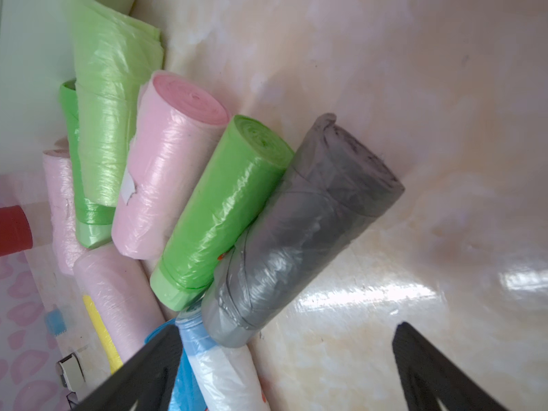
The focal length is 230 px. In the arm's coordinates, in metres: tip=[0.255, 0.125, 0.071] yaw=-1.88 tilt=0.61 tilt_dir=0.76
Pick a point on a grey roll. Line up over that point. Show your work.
Grey roll: pixel (306, 228)
Where the gripper would land: (335, 275)
Error right in the picture ≈ -0.002 m
Error up in the picture ≈ 0.037 m
Picture right, in the arm's axes = (cos(yaw), sin(yaw)) = (cos(-1.88), sin(-1.88)) = (-0.304, -0.953)
Picture up, in the arm's axes = (-sin(yaw), cos(yaw)) = (0.953, -0.304)
Move = error right × picture right + error up × picture up = -0.002 × (-0.304, -0.953) + 0.037 × (0.953, -0.304) = (0.036, -0.009) m
New position = tip + move = (0.255, 0.125) + (0.036, -0.009) = (0.291, 0.116) m
Distance to move = √(0.036² + (-0.009)²) = 0.037 m
Already lined up (within 0.02 m)? 0.037 ≥ 0.02, so no
